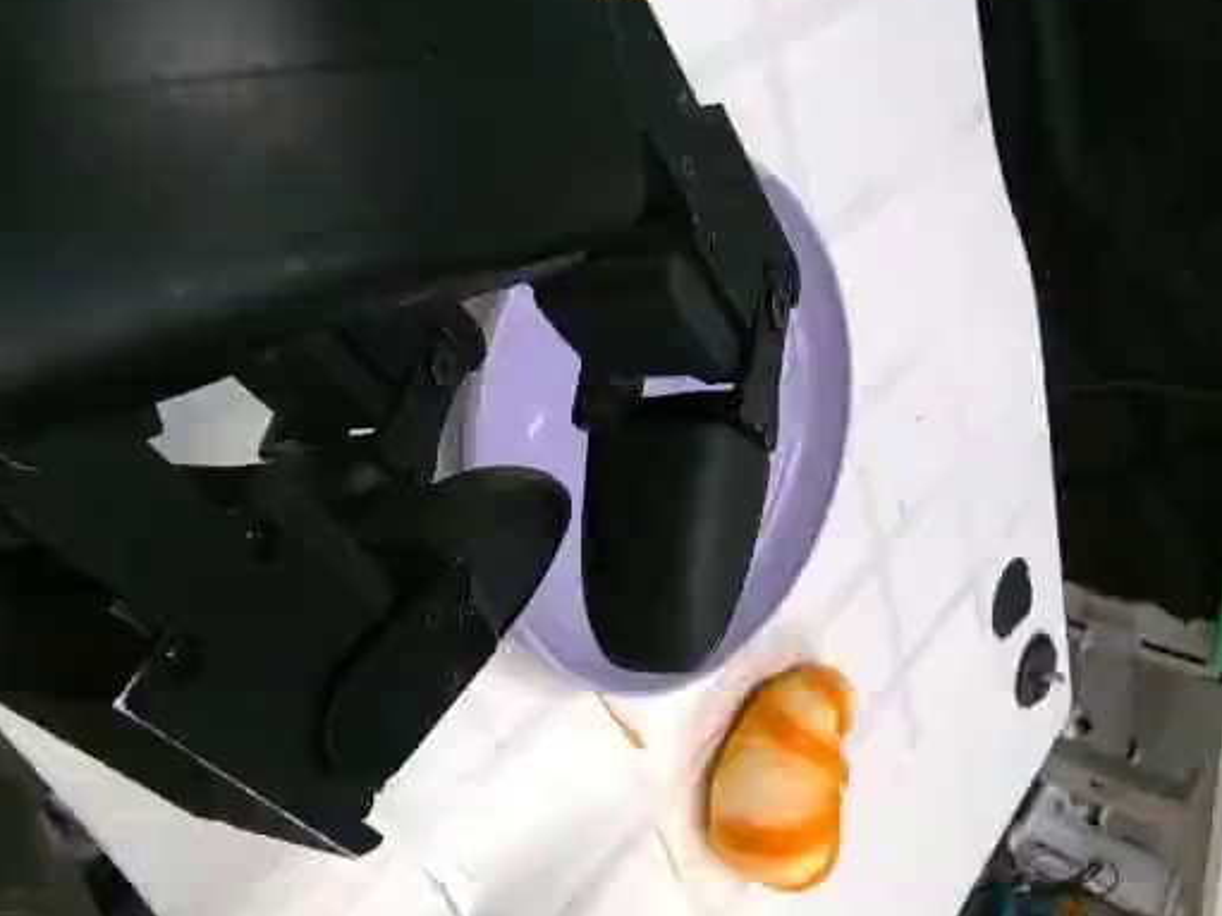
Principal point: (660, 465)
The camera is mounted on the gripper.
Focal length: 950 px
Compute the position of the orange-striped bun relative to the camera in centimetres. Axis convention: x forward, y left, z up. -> (40.4, -5.0, -13.4)
